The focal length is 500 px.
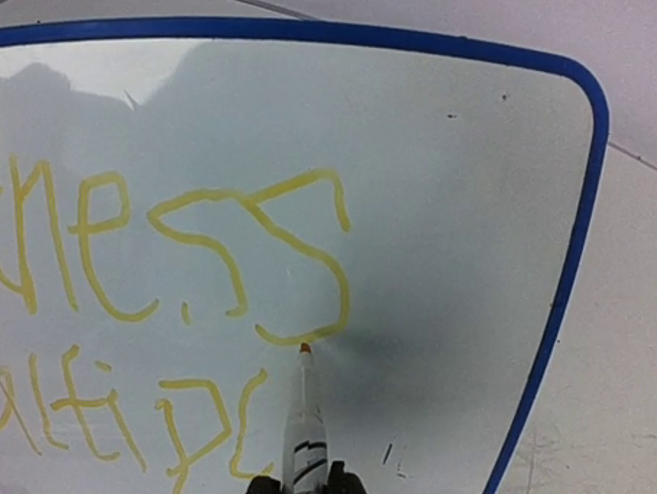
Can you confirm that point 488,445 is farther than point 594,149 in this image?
Yes

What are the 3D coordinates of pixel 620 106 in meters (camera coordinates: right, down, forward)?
(0.315, -0.150, 0.461)

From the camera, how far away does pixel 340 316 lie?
148 millimetres

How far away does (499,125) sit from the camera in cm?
12.7

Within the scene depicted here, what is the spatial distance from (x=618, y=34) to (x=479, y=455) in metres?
0.441

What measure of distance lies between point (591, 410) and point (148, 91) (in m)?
0.303

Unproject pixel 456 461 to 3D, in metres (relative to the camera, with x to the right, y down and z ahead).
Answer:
(0.050, 0.082, 0.175)

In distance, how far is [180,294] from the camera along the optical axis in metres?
0.141

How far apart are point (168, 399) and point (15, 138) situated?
0.097 metres

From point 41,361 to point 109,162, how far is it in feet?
0.253

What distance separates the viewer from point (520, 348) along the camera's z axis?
15.7 centimetres

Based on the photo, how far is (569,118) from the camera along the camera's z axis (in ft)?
0.418

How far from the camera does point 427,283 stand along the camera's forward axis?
0.145 m

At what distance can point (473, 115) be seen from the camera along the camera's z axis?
0.413 ft

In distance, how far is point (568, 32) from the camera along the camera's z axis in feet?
1.441

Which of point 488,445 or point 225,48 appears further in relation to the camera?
point 488,445

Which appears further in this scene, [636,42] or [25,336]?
[636,42]

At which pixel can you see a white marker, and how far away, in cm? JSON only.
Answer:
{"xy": [307, 441], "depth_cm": 10.3}
